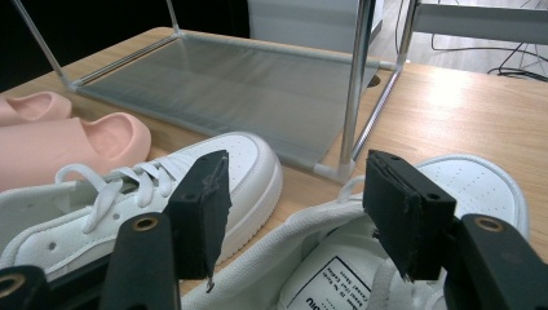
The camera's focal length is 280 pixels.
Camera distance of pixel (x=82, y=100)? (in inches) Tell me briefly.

The depth of pixel (x=82, y=100) is 17.5 inches.

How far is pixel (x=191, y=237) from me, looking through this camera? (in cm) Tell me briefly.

The camera sees pixel (x=191, y=237) at a depth of 7.3 centimetres.

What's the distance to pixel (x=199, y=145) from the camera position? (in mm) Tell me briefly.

From where the picture was taken, pixel (x=199, y=145) is about 249 millimetres away.

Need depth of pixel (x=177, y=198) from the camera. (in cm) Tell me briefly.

Looking through the camera, pixel (x=177, y=198) is about 7.3 centimetres away.

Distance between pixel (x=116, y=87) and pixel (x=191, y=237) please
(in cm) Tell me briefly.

The Euclidean distance from pixel (x=116, y=87) to pixel (x=191, y=237) measures 47.7 centimetres.

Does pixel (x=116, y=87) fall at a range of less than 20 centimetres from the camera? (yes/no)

no

